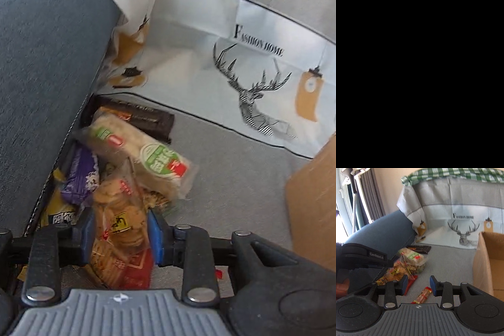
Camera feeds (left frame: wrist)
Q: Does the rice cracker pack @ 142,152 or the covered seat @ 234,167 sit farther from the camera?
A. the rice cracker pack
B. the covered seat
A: B
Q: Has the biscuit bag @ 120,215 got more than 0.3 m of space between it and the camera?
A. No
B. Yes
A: A
